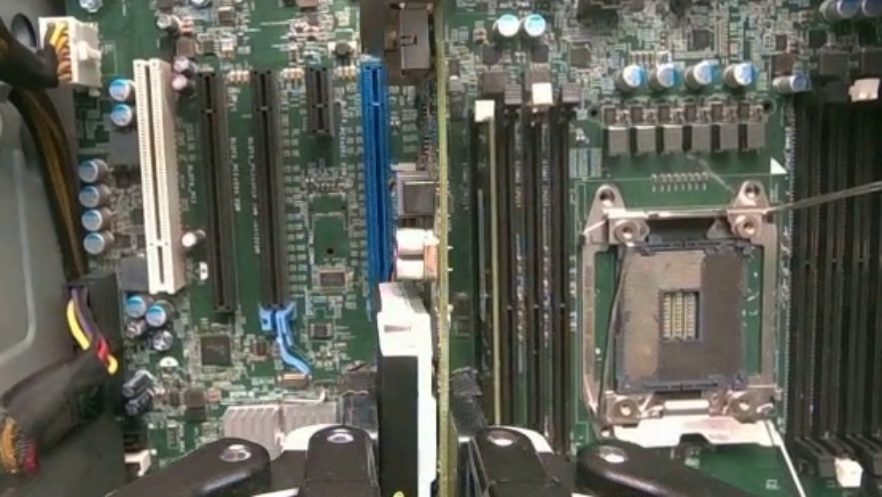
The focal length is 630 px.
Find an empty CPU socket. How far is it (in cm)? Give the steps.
Pixel: (677, 324)
Edges: (583, 310), (774, 310)
Apparent span = 774 - 583 = 191 px
Physical span: about 7.5 cm
Depth = focal length * physical span / apparent span = 630 * 7.5 / 191 = 24.7 cm
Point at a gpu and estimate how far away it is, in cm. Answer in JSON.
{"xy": [409, 432], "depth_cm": 12.4}
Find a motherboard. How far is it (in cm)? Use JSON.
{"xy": [293, 19], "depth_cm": 23.6}
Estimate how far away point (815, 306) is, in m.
0.243
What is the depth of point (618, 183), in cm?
24.0
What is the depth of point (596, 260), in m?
0.242
